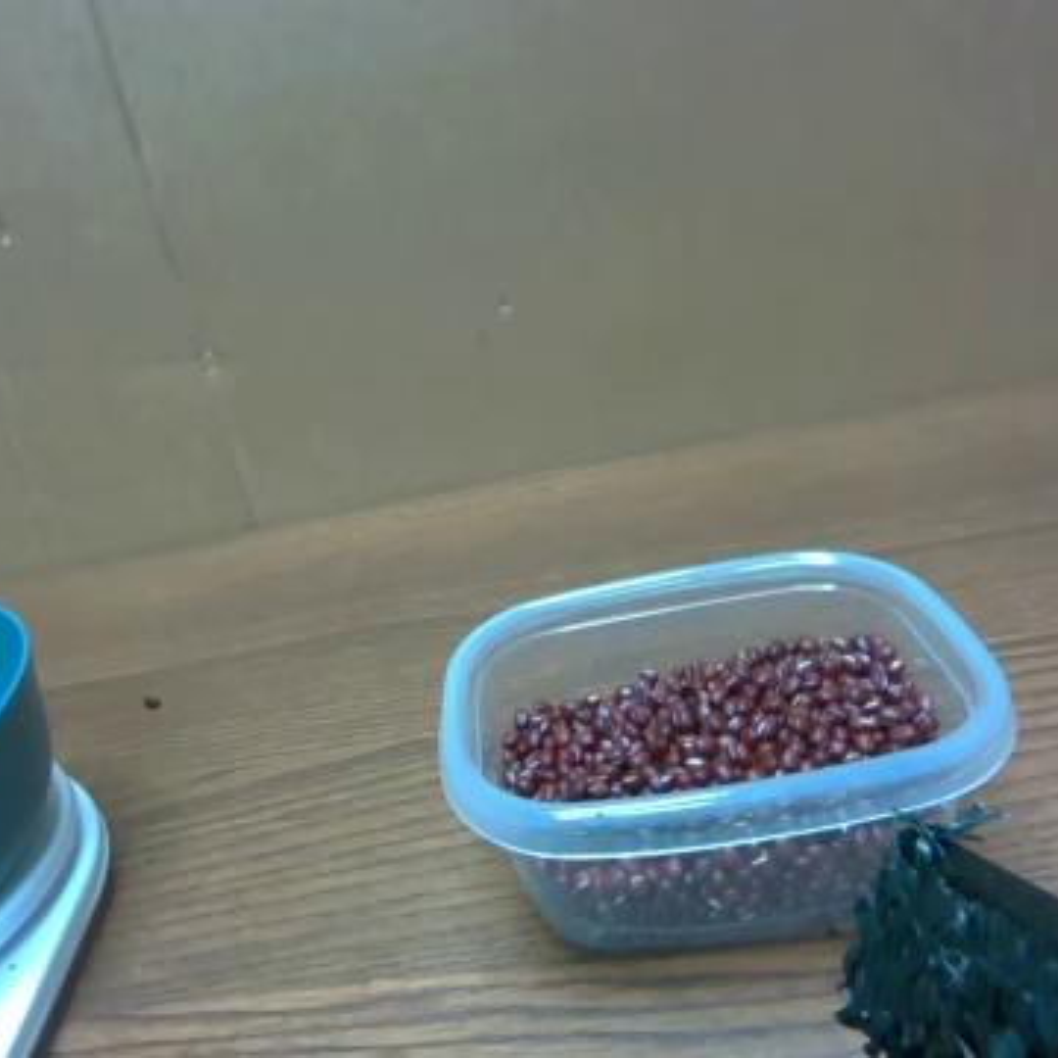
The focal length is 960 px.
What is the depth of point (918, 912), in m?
0.09
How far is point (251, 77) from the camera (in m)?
0.53
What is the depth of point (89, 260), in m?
0.58
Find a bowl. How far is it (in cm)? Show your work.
Position in the image: (712, 865)
Endpoints: (451, 800), (1011, 707)
Apparent size = sqrt((1011 - 451)**2 + (800 - 707)**2) = 568 px
True size ~ 15.0 cm
Distance = focal length * true size / apparent size = 960 * 15.0 / 568 = 25.4 cm
